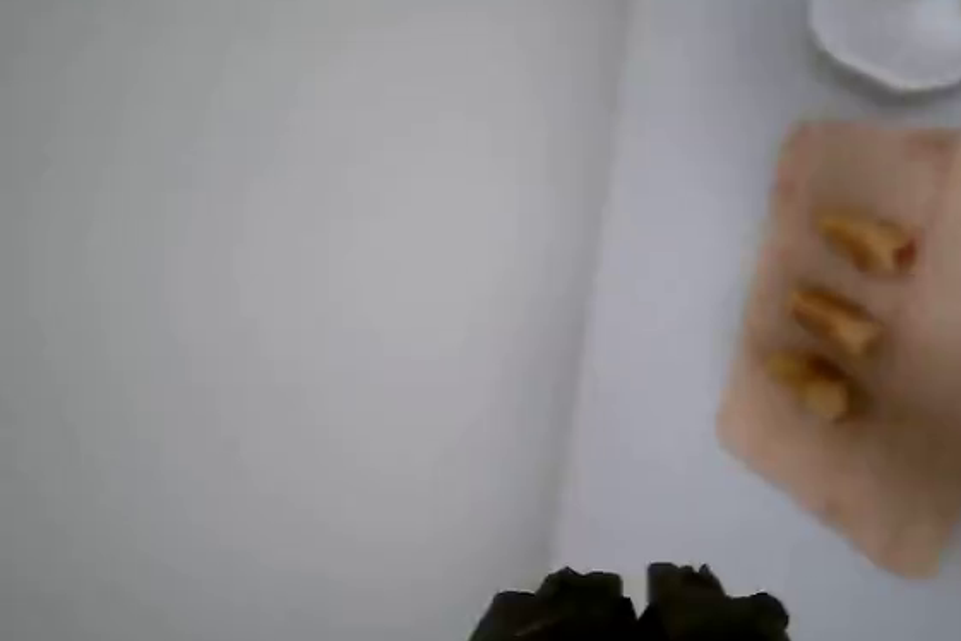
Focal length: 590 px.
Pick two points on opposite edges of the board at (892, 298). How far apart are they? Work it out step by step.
True size ≈ 21.4 cm
Edge pixels: (824, 522), (945, 129)
Size in the image = √((945 − 824)² + (522 − 129)²) = 411 px
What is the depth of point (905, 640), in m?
0.32
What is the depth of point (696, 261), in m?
0.41
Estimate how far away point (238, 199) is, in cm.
44.5
